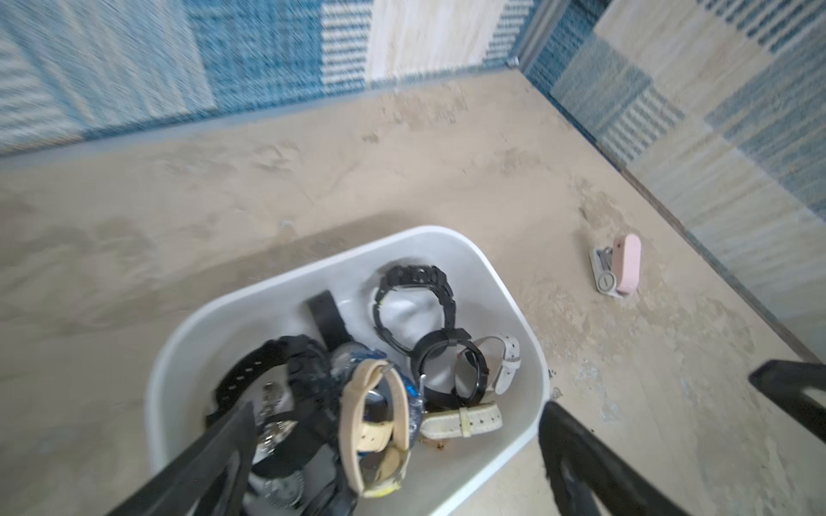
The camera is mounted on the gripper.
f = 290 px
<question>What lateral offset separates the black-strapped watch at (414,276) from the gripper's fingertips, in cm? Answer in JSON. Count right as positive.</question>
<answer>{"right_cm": 1.3}</answer>
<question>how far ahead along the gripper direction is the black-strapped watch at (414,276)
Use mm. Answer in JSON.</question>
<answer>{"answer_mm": 140}</answer>
